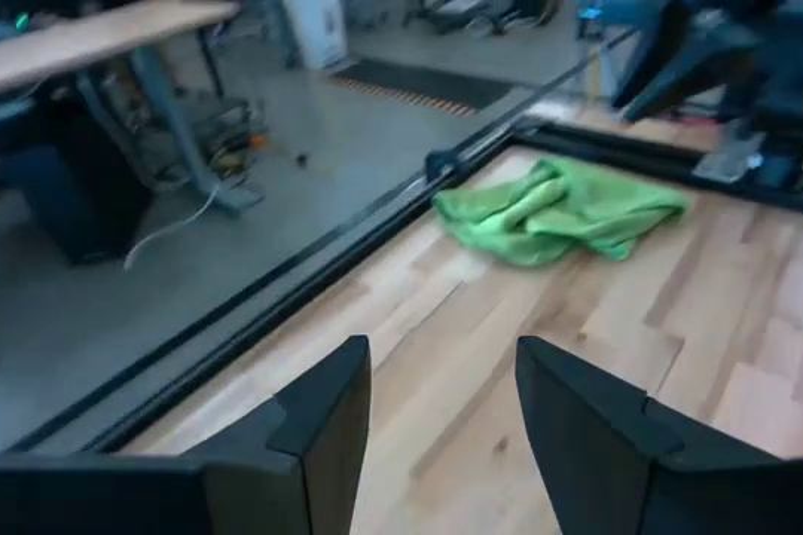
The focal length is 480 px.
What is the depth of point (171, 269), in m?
2.14
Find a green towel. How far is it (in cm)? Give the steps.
Location: (573, 202)
Edges: (442, 219), (686, 201)
Apparent size = sqrt((686 - 442)^2 + (219 - 201)^2) = 245 px
Physical size: about 30.6 cm
Depth = focal length * physical size / apparent size = 480 * 30.6 / 245 = 60.0 cm
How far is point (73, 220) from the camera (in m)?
2.09
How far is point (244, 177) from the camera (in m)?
2.77
